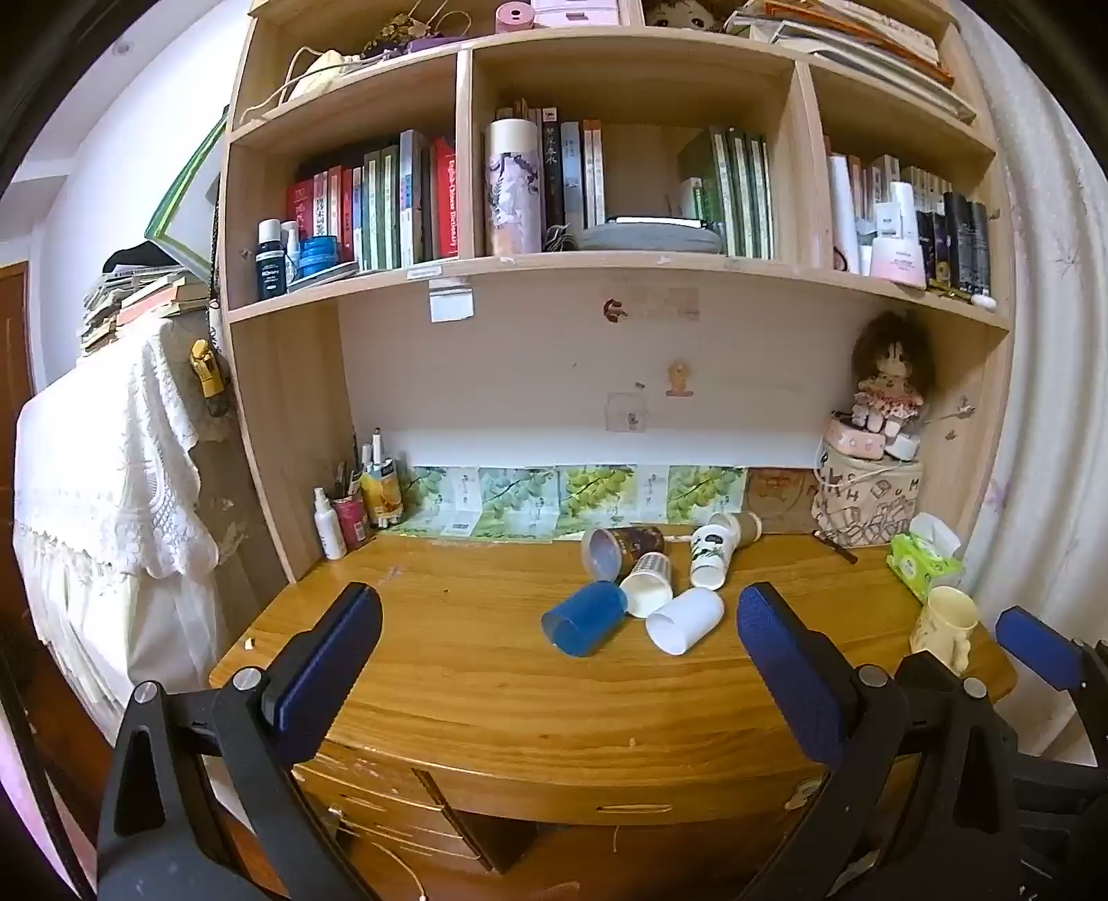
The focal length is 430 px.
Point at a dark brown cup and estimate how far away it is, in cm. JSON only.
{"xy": [620, 549], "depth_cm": 58.3}
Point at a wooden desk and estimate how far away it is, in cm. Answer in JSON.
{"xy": [451, 666], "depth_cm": 46.4}
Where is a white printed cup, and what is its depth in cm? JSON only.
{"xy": [712, 555], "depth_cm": 56.9}
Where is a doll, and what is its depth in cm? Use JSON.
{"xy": [890, 391], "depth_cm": 56.0}
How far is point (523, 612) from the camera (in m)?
0.56
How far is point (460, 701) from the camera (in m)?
0.41
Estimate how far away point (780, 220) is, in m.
0.43
